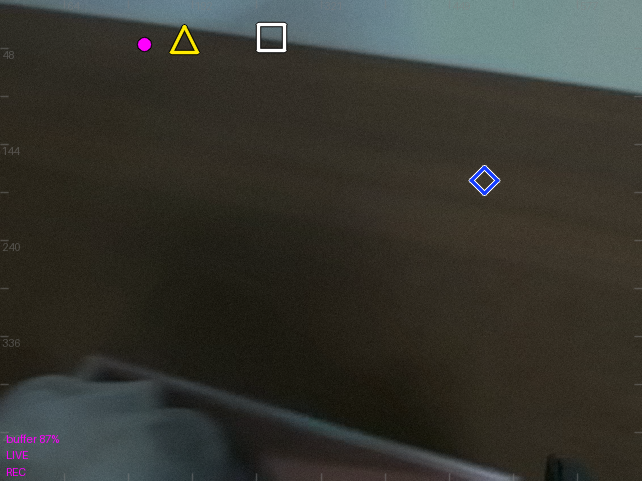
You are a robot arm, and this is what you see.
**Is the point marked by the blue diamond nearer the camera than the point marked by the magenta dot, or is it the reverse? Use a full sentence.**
Checking the point marked by the blue diamond against the point marked by the magenta dot, the one with less depth is the point marked by the blue diamond.

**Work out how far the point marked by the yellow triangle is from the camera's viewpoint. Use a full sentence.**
Seen from the camera, the point marked by the yellow triangle lies at a depth of 58.8cm.

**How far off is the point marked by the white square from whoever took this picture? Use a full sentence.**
Measured from the camera, the point marked by the white square is 57.0cm away.

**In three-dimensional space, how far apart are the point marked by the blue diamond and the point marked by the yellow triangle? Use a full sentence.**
Taking depth into account, the point marked by the blue diamond and the point marked by the yellow triangle are 27.2cm apart.

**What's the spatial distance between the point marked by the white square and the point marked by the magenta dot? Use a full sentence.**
As the crow flies, the point marked by the white square to the point marked by the magenta dot is 10.4cm.

